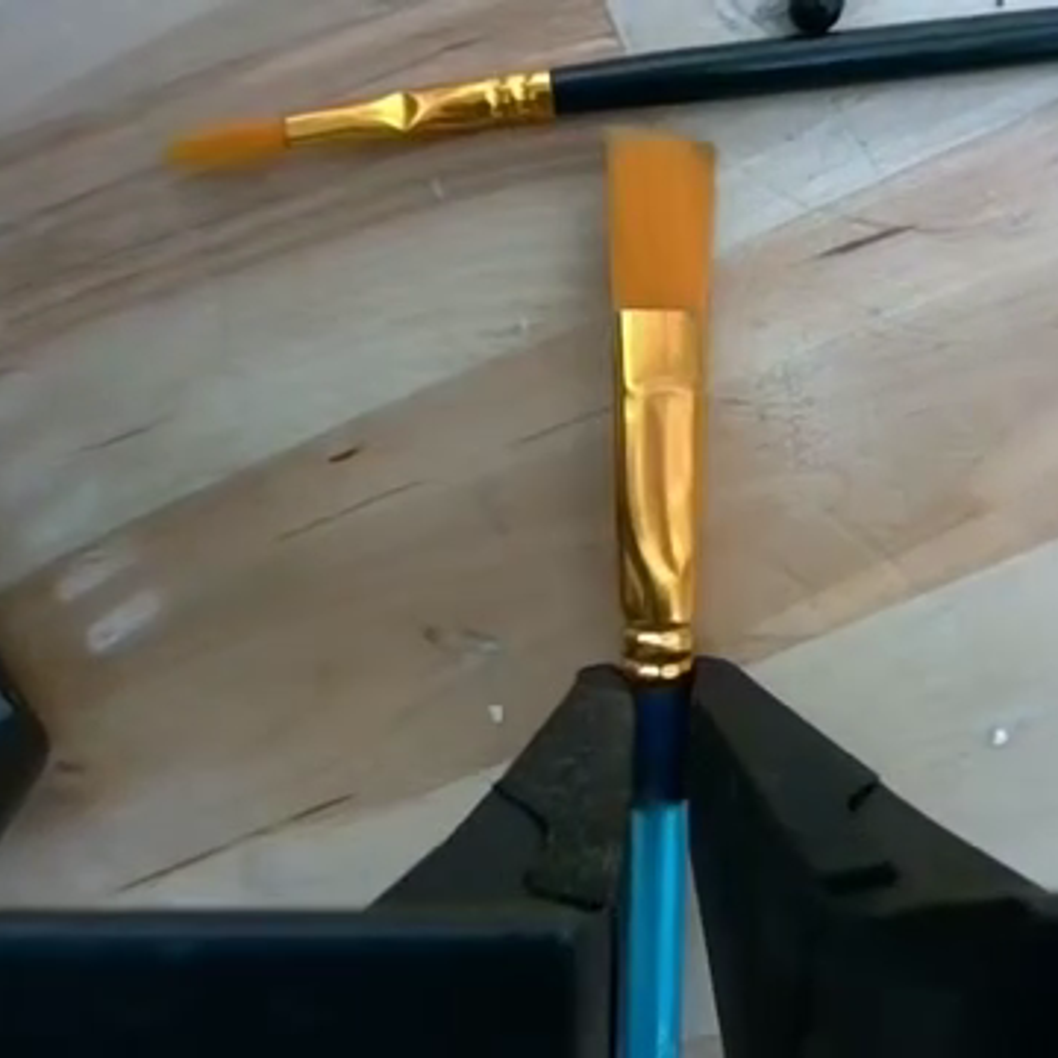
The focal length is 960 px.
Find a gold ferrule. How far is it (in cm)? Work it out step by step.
Pixel: (656, 333)
Edges: (661, 310), (661, 677)
Size in pixels = 677 - 310 = 367 px
True size ≈ 3.6 cm
Distance = focal length × true size / size in pixels = 960 × 3.6 / 367 = 9.4 cm
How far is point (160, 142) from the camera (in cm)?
8.8
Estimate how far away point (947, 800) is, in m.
0.10
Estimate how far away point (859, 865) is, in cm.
6.2
